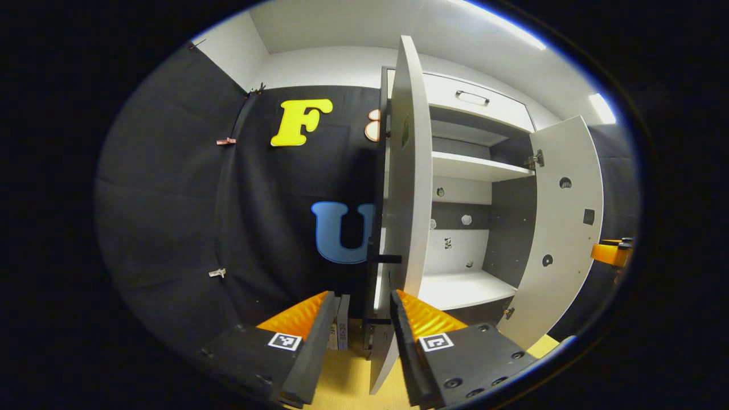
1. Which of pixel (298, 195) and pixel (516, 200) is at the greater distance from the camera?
pixel (298, 195)
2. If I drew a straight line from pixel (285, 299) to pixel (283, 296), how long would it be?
about 20 millimetres
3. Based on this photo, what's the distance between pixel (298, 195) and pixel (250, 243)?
about 357 millimetres
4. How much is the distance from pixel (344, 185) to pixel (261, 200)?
about 390 millimetres
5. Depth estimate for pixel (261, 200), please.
about 742 millimetres
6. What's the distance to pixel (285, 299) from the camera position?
about 749 millimetres
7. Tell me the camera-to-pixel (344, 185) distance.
about 784 millimetres
